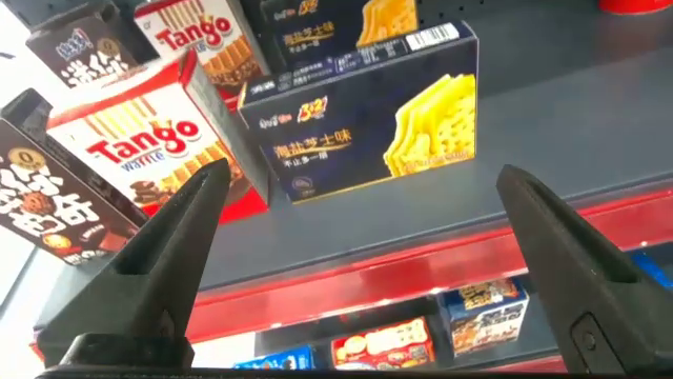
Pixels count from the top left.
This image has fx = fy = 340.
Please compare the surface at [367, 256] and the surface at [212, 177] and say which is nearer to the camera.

the surface at [212, 177]

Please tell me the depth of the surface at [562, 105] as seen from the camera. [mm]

293 millimeters

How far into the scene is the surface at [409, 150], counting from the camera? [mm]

267 millimeters

